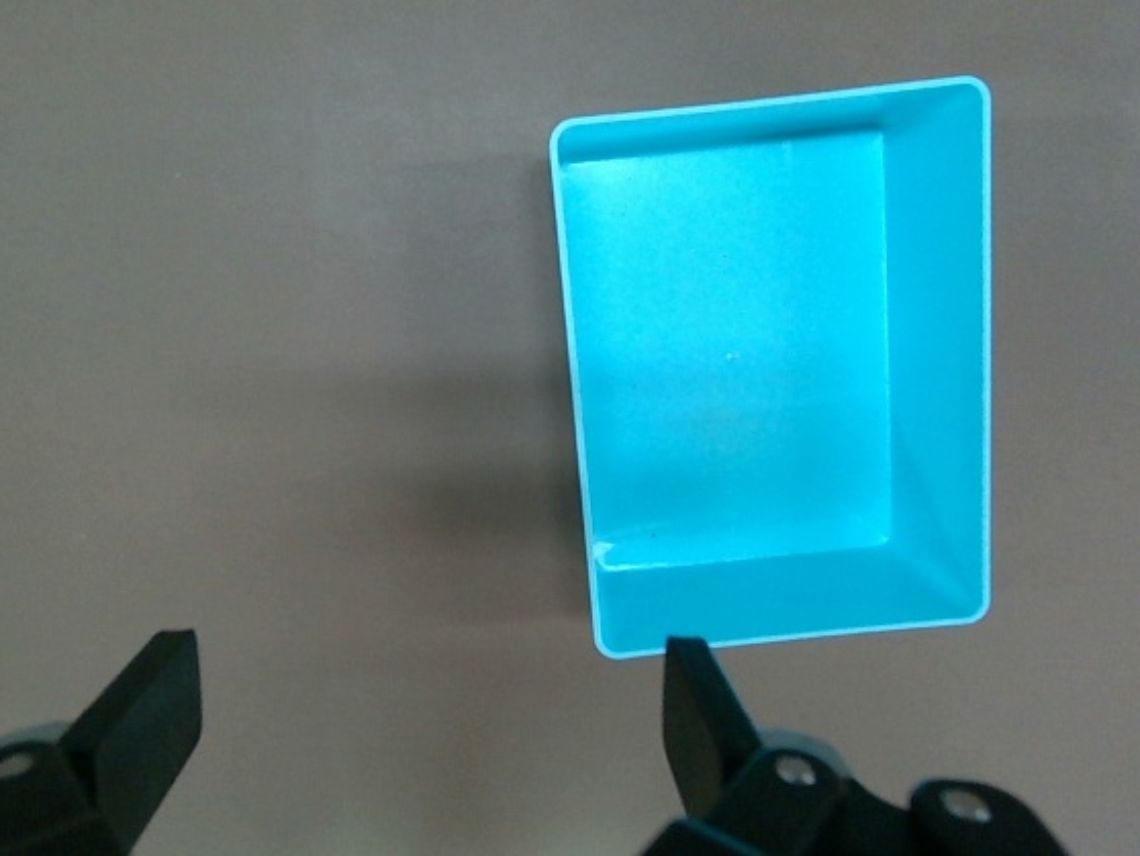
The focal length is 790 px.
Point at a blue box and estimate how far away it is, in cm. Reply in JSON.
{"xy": [934, 348], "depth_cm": 49.3}
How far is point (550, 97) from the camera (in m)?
0.52
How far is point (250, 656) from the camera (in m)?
0.59
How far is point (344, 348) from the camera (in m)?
0.55
